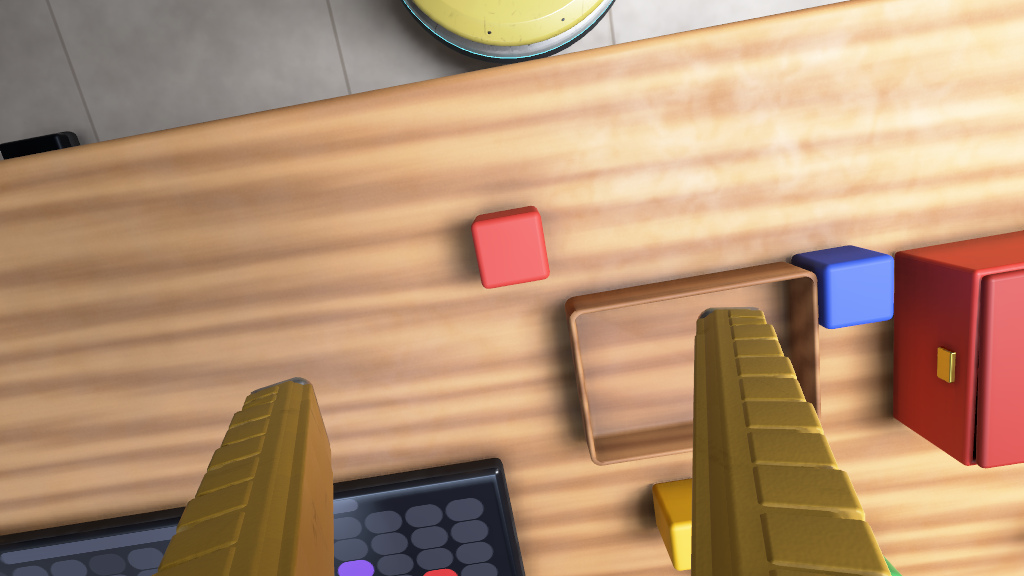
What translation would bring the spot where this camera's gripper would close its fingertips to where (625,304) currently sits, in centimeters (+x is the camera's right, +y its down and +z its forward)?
(10.2, -1.6, 28.3)

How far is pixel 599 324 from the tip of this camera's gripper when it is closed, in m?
0.347

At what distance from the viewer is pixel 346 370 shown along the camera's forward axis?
517 mm

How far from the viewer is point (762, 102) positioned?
0.455 metres

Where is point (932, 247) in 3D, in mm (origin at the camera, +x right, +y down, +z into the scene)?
(397, -38, 478)

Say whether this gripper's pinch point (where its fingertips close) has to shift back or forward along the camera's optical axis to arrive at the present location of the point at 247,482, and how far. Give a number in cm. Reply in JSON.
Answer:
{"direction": "back", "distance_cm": 6.2}

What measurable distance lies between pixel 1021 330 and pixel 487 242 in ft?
1.422

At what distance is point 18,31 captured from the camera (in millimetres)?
1114

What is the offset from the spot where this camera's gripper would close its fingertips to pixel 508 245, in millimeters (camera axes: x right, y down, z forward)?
(-2, -66, 260)

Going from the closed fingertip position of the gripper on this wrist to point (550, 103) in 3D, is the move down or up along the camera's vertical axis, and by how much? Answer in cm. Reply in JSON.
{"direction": "up", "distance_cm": 19.6}

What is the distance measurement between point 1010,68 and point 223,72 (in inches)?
51.91

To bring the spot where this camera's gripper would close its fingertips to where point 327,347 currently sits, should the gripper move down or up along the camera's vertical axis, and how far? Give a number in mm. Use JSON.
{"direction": "down", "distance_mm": 29}

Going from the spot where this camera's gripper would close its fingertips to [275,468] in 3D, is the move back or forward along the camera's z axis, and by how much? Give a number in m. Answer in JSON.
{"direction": "back", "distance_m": 0.056}

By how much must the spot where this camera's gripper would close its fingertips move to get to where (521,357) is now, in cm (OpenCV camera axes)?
(1.1, 4.0, 34.9)

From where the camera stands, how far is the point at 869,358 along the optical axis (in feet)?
1.692

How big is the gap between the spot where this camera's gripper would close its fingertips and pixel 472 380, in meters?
0.363

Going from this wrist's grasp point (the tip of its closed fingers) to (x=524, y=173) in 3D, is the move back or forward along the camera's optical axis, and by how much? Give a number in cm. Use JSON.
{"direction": "forward", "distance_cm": 30.4}

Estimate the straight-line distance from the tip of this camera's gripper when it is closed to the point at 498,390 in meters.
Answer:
0.366

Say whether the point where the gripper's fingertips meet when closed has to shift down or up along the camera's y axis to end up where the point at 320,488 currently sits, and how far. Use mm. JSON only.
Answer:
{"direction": "down", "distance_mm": 19}

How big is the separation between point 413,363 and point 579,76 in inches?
12.44
